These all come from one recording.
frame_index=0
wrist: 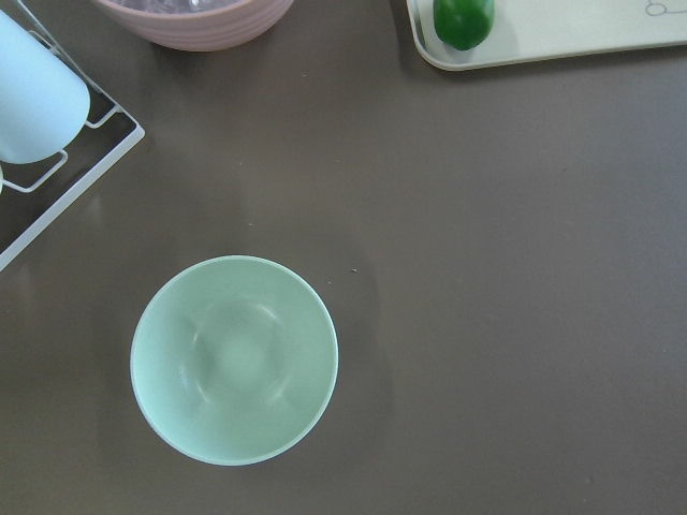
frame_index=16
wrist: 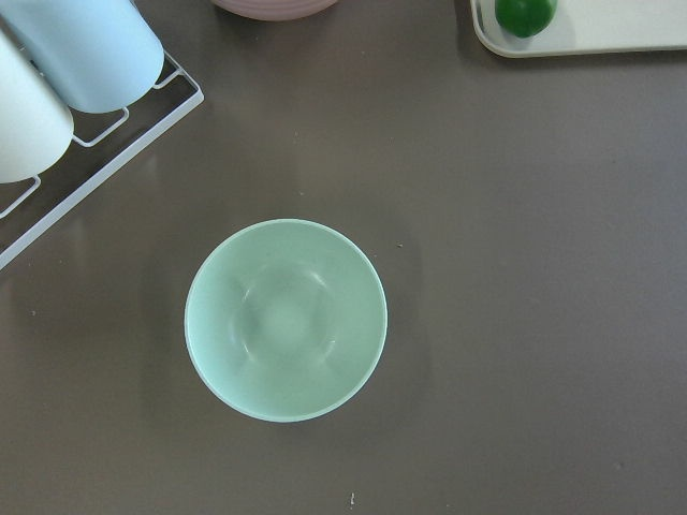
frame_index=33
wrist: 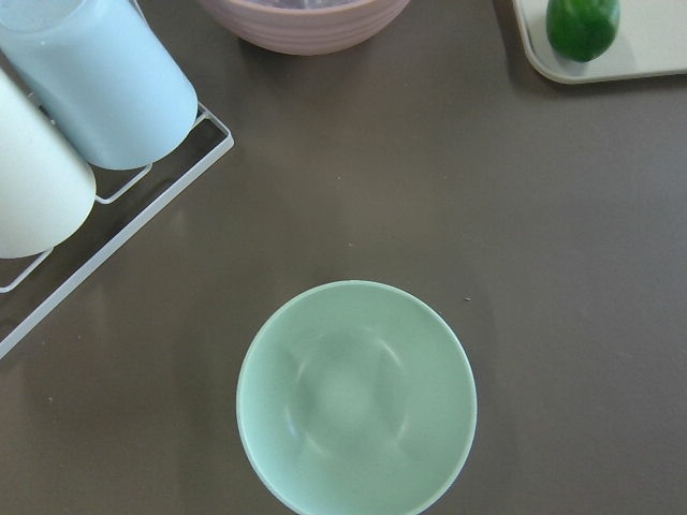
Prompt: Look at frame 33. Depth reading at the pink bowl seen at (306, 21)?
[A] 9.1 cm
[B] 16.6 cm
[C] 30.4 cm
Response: C

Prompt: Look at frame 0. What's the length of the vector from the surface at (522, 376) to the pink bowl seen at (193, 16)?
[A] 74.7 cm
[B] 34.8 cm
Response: B

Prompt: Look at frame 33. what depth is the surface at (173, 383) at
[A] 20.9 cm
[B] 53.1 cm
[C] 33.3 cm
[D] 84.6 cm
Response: C

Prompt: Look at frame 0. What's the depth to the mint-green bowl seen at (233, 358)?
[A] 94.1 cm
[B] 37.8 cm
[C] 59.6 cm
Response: B

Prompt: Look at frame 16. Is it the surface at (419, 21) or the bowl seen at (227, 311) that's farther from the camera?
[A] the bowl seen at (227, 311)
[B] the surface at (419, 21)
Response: B

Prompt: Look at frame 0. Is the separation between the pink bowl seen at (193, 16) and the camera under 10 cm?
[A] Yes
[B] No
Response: B

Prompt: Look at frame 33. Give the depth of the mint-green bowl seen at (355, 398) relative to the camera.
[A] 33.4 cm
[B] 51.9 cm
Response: A

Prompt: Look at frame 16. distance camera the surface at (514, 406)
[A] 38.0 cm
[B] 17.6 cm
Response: A

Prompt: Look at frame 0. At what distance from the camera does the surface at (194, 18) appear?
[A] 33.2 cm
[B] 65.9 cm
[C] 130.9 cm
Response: A

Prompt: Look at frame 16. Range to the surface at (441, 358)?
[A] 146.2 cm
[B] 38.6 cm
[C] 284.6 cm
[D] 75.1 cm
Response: B

